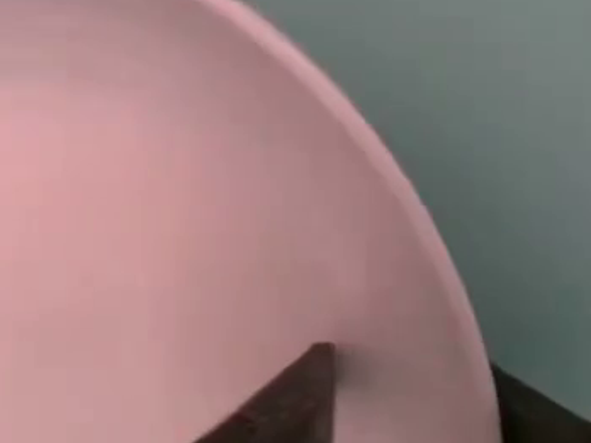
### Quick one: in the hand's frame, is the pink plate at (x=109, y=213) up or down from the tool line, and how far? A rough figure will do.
Up 0.03 m

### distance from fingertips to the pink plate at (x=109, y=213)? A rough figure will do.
Approx. 0.06 m

